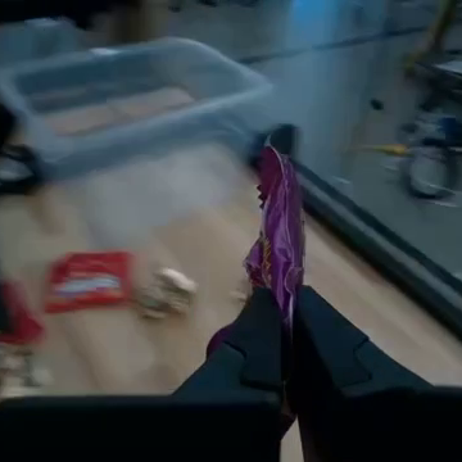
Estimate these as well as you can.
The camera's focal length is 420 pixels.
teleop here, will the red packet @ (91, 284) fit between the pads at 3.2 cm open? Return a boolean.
False
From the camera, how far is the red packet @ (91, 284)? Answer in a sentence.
The camera is 41.5 cm from the red packet @ (91, 284).
